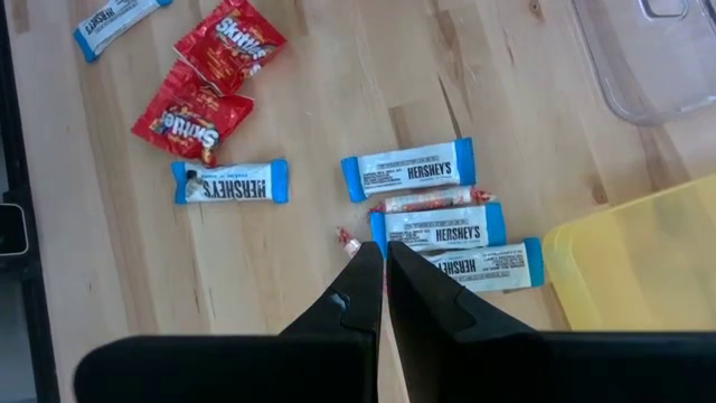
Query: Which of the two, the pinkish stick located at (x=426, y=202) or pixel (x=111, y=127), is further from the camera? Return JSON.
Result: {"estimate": "pixel (x=111, y=127)"}
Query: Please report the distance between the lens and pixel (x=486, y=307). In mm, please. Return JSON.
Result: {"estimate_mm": 69}
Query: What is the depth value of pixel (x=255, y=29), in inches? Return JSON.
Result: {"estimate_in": 11.7}
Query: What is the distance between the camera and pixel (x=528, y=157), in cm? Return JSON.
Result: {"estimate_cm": 26.4}
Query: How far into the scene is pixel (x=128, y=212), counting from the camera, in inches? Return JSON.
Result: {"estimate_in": 11.9}
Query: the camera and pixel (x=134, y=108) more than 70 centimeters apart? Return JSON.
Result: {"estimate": false}
